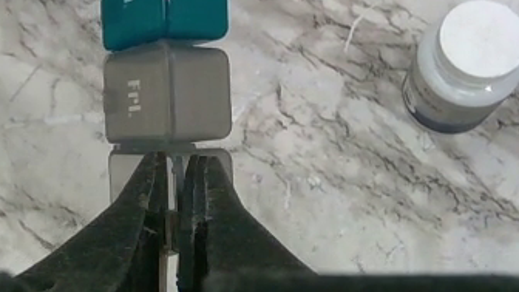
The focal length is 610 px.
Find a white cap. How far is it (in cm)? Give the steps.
Position in the image: (482, 37)
Edges: (483, 0), (483, 78)
Size in pixels = 78 - 0 = 78 px
True size ≈ 3.7 cm
Depth = focal length × true size / size in pixels = 610 × 3.7 / 78 = 28.9 cm
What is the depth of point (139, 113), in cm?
16.6
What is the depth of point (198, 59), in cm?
16.4
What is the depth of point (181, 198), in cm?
11.4
